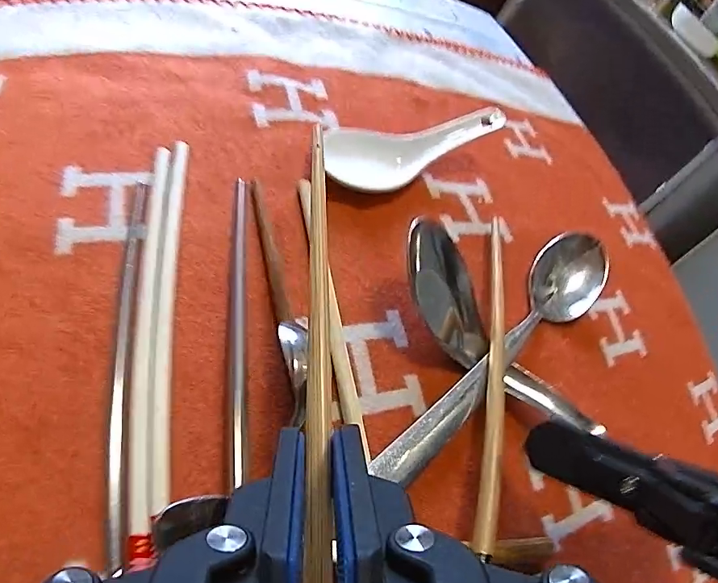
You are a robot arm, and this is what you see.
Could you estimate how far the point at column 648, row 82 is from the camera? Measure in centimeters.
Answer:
I'd say 67.0 cm.
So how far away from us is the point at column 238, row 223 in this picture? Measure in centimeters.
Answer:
I'd estimate 19.0 cm.
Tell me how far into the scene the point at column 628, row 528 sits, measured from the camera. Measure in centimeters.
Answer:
Somewhere near 19.5 cm.
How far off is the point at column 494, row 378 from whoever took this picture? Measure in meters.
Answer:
Estimated at 0.193 m.
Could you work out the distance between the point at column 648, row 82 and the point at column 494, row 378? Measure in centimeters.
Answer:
Straight line: 74.9 cm.
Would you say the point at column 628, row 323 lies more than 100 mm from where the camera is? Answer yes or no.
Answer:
yes
